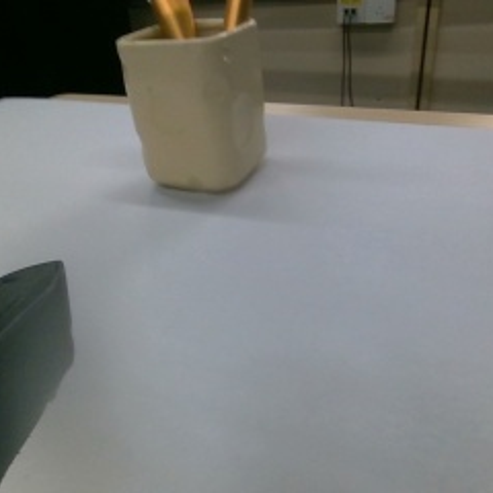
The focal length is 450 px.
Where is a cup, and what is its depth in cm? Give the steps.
Pixel: (194, 101)
Opposite edges: (187, 39), (204, 190)
Size in pixels = sqrt((204 - 187)^2 + (190 - 39)^2) = 152 px
Physical size: about 10.4 cm
Distance from the camera = focal length * physical size / size in pixels = 450 * 10.4 / 152 = 30.8 cm
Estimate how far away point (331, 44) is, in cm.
145.3
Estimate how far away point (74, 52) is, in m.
1.320
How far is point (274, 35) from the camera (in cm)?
151.8
